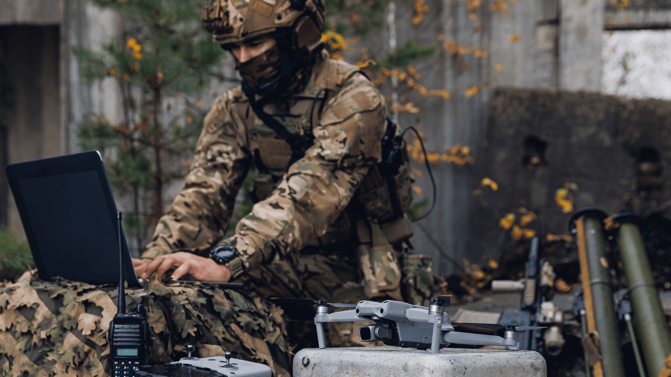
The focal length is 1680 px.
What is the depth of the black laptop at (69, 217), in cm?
294.9
